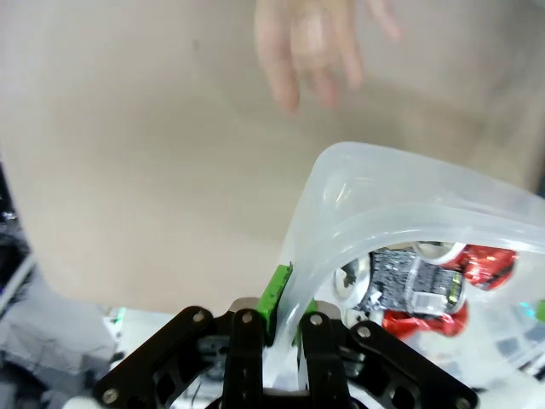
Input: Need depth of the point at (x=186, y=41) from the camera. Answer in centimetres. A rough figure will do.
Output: approximately 28 cm
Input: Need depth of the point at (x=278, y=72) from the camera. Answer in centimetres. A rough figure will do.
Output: approximately 31 cm
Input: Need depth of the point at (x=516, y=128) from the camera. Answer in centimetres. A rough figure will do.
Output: approximately 35 cm
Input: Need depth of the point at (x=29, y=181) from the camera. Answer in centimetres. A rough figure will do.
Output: approximately 32 cm
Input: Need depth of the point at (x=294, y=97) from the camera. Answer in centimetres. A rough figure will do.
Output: approximately 33 cm
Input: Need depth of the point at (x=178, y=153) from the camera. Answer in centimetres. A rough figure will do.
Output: approximately 34 cm
